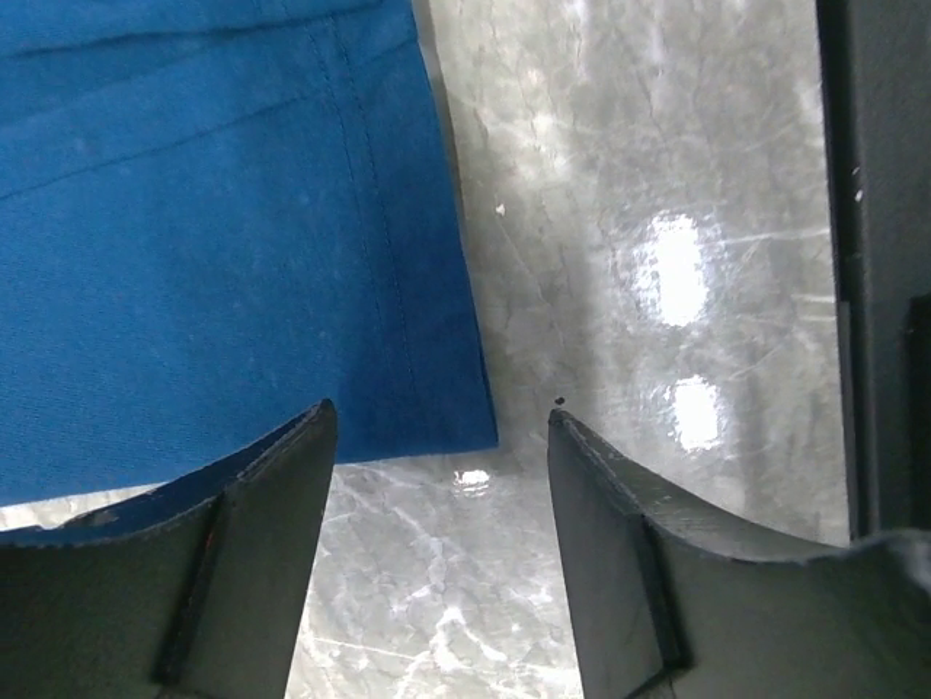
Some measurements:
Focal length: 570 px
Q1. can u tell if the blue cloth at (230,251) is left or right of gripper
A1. Left

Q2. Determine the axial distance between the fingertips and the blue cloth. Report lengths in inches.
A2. 1.6 inches

